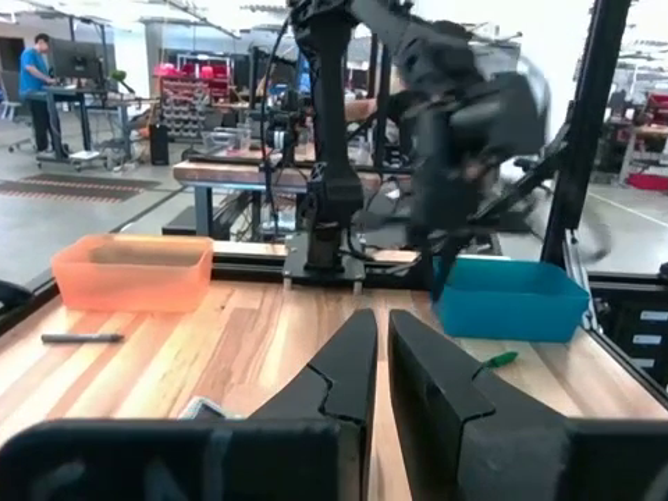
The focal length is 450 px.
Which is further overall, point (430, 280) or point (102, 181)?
point (102, 181)

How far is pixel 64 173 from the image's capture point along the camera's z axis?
519.9 centimetres

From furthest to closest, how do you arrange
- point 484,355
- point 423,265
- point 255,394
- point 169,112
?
point 169,112 > point 423,265 > point 484,355 > point 255,394

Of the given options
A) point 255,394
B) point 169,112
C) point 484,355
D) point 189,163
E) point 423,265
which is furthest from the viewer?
point 169,112

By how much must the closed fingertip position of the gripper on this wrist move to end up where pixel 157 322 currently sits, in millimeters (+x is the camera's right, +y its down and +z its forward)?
(-236, 71, 467)

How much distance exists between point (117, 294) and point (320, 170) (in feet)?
1.069

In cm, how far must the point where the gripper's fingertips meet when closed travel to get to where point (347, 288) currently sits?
59.6

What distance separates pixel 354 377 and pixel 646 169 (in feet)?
18.741

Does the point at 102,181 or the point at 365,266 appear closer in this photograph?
the point at 365,266

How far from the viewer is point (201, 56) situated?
465.9cm

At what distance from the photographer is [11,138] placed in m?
5.173

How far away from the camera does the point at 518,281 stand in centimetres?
66.2

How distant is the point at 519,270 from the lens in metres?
0.659

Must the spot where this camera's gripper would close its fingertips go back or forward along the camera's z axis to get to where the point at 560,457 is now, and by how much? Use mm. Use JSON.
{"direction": "back", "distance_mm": 71}

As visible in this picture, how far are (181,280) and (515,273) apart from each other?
1.549ft

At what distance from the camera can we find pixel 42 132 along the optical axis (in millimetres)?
5002

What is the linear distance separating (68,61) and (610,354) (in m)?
5.479

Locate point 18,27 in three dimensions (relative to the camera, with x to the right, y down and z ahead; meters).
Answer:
(-3.235, -2.296, 4.697)

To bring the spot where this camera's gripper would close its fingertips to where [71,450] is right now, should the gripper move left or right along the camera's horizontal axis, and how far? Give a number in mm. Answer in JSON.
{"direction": "left", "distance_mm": 33}

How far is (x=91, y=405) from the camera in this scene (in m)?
0.421

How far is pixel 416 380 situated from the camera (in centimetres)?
7.6

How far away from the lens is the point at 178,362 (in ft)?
1.622

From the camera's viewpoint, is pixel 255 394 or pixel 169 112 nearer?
pixel 255 394

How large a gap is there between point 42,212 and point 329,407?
4.498 m

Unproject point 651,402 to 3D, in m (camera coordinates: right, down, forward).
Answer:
(0.337, 0.161, 0.462)

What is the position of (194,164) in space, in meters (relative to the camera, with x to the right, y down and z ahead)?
(-0.531, -0.326, 1.732)

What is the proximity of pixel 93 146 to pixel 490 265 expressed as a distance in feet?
18.621
